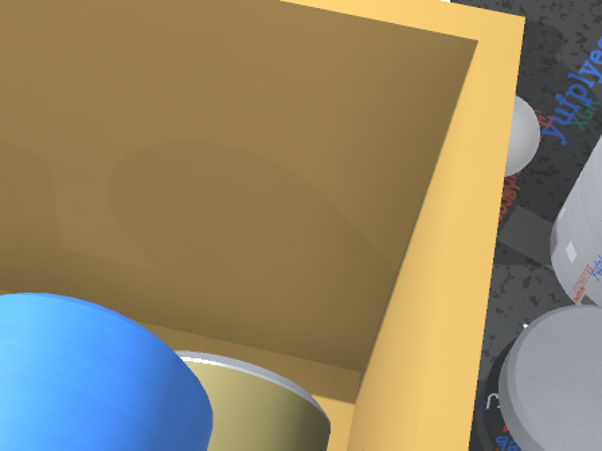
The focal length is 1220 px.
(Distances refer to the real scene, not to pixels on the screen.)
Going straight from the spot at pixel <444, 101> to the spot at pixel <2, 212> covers 191 mm.
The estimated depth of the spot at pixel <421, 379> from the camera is 291 mm.
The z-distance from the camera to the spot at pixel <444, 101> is 359 mm.
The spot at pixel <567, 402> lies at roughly 373 mm from the camera.
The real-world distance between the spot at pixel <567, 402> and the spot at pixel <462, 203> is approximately 96 mm.
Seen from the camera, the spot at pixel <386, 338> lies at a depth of 423 mm.
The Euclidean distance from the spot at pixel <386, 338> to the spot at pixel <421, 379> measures 132 mm.
